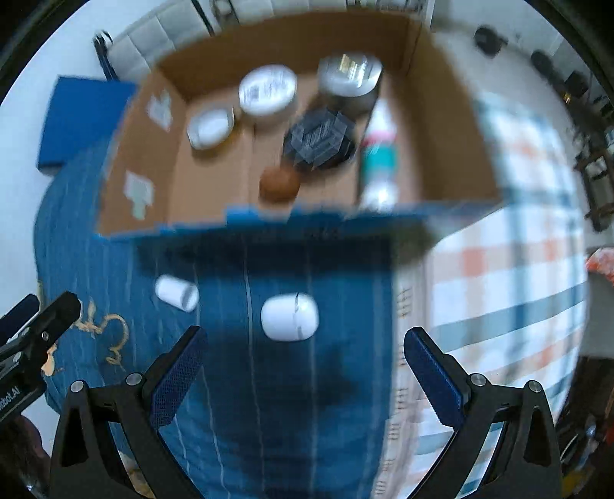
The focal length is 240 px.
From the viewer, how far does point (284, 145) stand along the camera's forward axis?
0.212 metres

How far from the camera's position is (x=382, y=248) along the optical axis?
216mm

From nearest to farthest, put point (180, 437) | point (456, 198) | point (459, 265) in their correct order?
point (456, 198), point (459, 265), point (180, 437)

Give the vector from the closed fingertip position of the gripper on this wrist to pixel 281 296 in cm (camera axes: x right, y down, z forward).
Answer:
(-2.4, -0.2, 9.2)

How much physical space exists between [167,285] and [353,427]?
0.856 feet

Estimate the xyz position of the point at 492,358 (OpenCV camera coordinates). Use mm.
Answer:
(213, 111, 188)

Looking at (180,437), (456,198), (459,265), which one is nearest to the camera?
(456,198)

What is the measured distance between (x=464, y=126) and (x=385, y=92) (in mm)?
131

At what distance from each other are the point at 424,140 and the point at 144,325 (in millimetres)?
411

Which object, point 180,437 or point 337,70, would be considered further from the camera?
point 180,437

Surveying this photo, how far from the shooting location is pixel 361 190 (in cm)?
20.0

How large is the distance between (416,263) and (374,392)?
13.6 cm

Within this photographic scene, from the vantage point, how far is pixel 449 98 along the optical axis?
0.474ft

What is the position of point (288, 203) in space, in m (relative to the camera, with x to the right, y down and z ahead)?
(-0.016, -0.057, 0.230)

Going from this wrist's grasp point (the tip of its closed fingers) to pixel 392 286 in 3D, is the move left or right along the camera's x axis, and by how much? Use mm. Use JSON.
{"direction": "right", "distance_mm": 82}

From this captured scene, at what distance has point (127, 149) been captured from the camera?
0.178 meters

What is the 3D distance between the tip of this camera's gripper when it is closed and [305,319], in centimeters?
8.4

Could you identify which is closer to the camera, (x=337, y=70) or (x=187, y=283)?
(x=337, y=70)

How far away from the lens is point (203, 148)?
0.232 metres

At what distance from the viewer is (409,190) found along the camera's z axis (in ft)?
0.695

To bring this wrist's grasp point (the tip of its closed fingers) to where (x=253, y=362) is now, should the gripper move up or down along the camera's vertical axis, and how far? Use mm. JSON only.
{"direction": "down", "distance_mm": 70}

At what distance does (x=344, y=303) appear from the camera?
219 millimetres

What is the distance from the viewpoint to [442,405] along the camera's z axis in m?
0.062

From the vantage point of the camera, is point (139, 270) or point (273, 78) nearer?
point (273, 78)

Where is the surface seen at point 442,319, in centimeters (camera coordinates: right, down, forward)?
(13.8, 5.9, 20.3)

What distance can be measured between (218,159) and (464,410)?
302 mm

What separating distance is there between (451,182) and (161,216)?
31.5 centimetres
